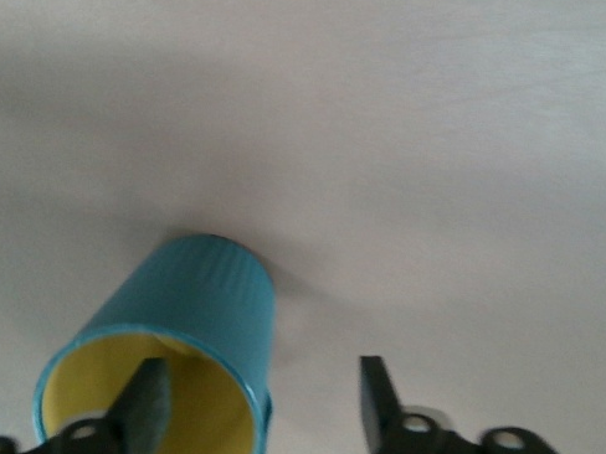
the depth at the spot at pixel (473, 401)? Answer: The camera is 28.0 centimetres from the spot at pixel (473, 401).
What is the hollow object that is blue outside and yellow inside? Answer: A cup
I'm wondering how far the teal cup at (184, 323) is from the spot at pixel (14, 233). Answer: I get 13.9 centimetres.
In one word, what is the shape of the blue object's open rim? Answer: Round
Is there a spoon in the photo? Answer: No
